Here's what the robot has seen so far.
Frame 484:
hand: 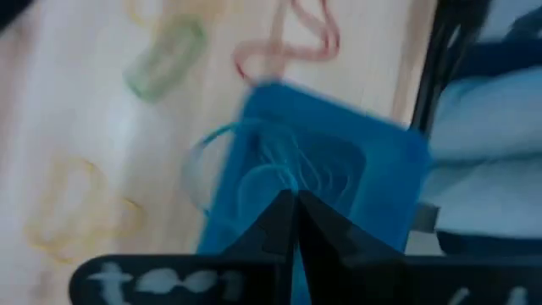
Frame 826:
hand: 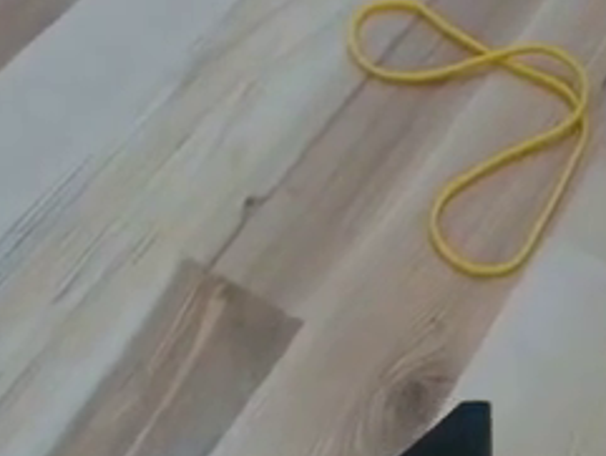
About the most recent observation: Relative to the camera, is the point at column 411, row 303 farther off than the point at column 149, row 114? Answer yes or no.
no
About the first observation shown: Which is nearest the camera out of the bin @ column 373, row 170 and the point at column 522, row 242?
the bin @ column 373, row 170
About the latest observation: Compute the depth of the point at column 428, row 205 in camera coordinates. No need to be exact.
about 240 mm
